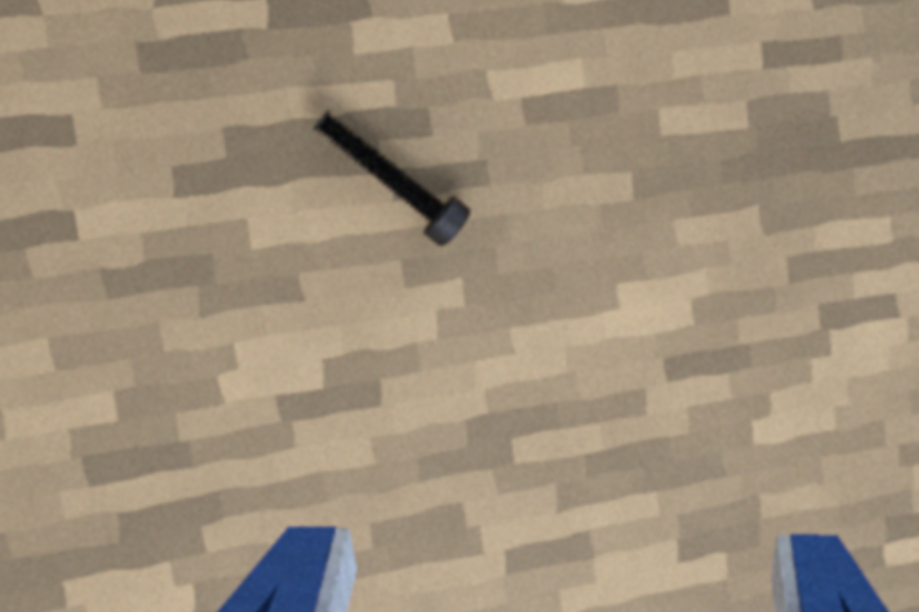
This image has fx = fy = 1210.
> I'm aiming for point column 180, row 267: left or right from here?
Left
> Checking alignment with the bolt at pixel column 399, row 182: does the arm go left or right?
Left
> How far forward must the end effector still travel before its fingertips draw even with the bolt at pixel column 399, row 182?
0.234 m
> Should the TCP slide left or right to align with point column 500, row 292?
Left
